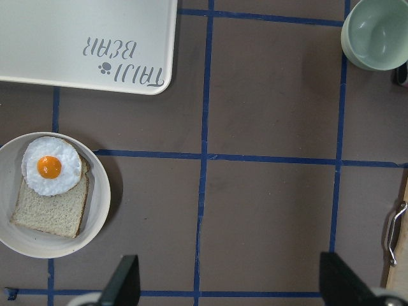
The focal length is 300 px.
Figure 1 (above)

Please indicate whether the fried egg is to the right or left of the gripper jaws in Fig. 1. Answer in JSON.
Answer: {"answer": "left"}
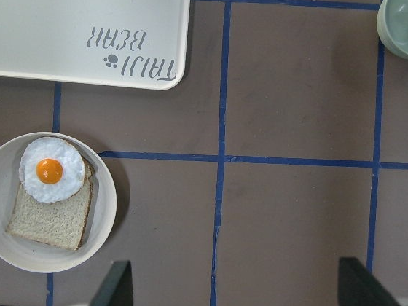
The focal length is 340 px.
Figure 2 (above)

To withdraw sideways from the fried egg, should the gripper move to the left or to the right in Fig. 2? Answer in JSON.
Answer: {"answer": "right"}
